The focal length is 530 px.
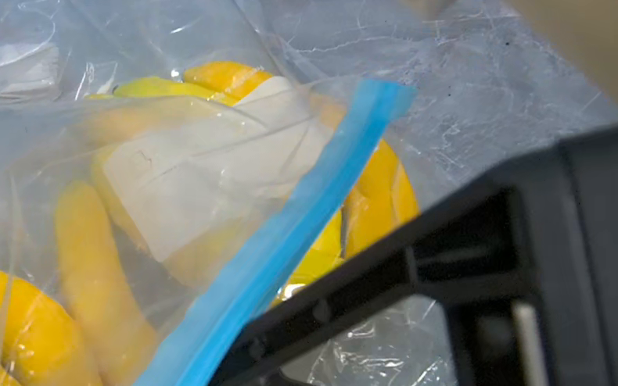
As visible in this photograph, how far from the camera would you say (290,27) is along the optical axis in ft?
1.500

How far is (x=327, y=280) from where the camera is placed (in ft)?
0.341

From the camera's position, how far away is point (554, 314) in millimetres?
82

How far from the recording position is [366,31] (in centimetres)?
46.5

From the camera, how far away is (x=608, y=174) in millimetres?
83

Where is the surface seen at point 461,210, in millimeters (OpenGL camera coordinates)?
(21, -3, -92)

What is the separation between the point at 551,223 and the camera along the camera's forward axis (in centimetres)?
8.3

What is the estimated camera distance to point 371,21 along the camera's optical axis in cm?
47.6

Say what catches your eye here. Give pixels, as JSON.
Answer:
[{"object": "blue zip strip", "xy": [246, 275]}]

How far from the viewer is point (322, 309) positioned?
10.6 centimetres
